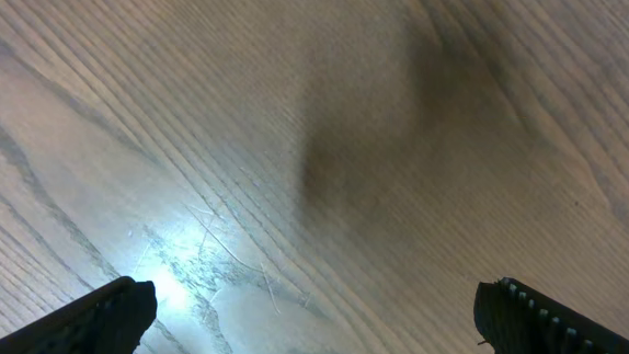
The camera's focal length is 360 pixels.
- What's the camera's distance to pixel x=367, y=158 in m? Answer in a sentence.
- From where the picture was taken, pixel x=367, y=158 is about 0.233 meters away.
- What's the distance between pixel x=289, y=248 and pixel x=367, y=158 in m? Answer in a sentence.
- As the crow flies, pixel x=289, y=248 to pixel x=367, y=158 is 0.077 meters.
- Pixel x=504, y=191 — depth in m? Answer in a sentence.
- By my estimate, pixel x=504, y=191 is 0.238 meters from the camera.
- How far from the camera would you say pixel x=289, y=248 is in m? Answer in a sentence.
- In this image, the depth of pixel x=289, y=248 is roughly 0.231 meters.
